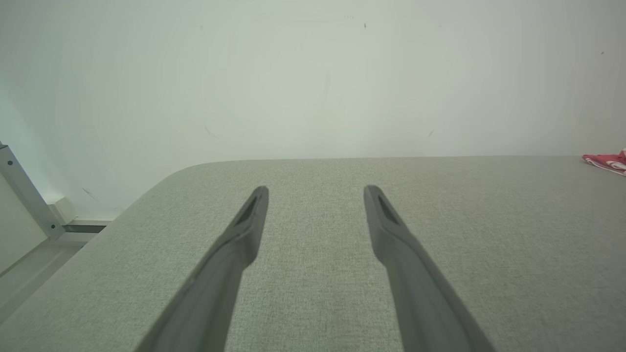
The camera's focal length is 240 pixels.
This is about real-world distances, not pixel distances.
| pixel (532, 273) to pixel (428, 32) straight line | 54 centimeters. |
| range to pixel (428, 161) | 45 centimeters. |
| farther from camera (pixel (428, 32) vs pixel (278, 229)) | Pixel (428, 32). |
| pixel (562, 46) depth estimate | 52 centimeters. |
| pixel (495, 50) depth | 54 centimeters. |
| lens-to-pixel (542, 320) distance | 19 centimeters. |
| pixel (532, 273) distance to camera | 22 centimeters. |
